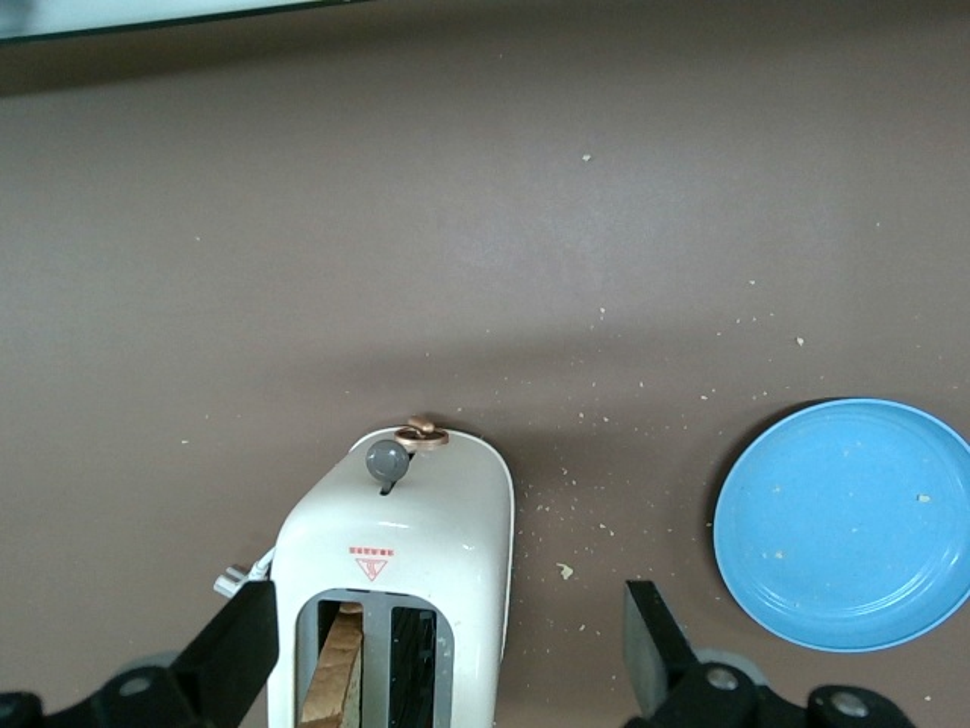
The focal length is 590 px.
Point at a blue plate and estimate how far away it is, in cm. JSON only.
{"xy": [843, 514], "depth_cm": 44.8}
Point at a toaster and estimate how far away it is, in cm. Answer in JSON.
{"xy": [402, 534], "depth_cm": 31.1}
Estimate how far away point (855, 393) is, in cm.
44.0
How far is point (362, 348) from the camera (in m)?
0.462
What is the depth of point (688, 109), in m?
0.419
